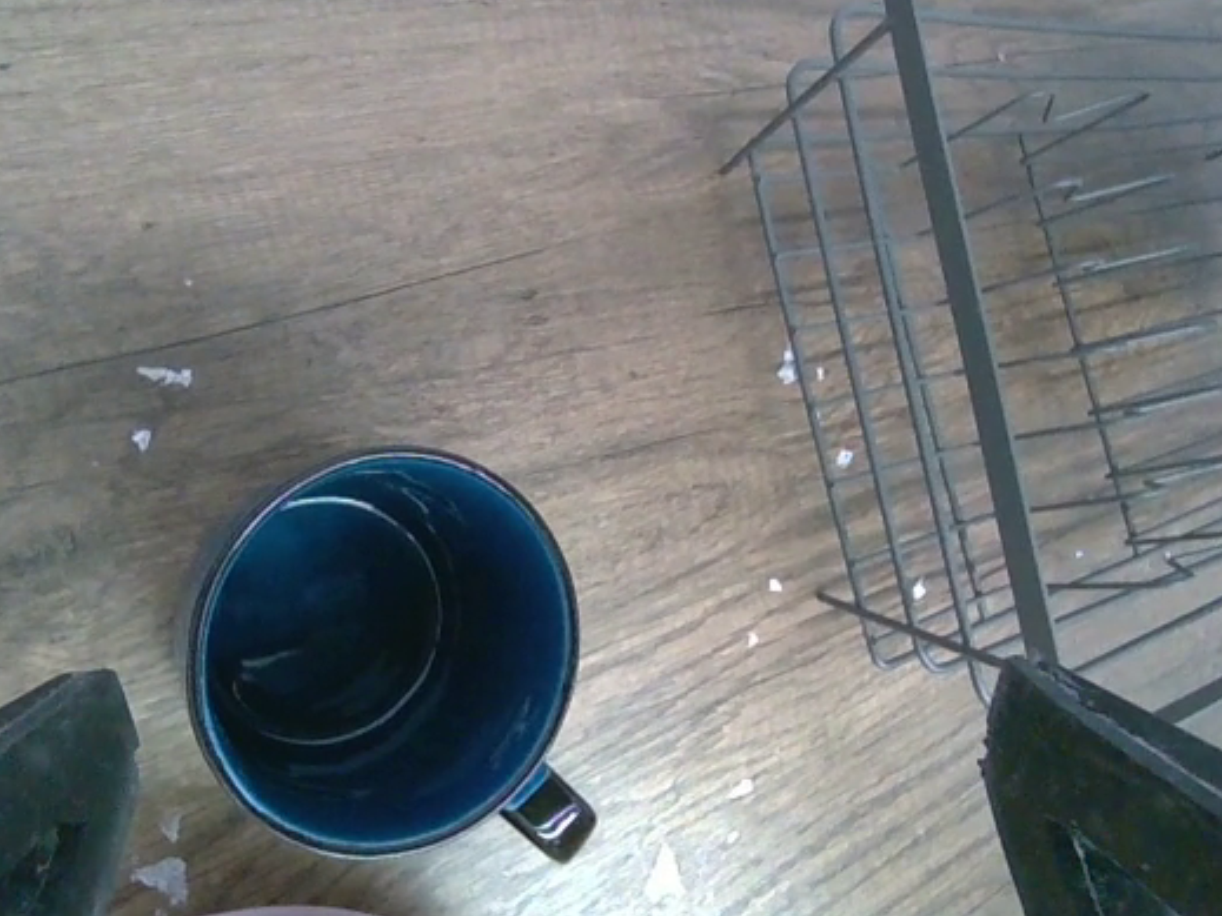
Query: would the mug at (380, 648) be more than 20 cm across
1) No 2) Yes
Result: 1
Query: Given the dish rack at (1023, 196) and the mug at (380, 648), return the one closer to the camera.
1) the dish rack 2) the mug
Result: 2
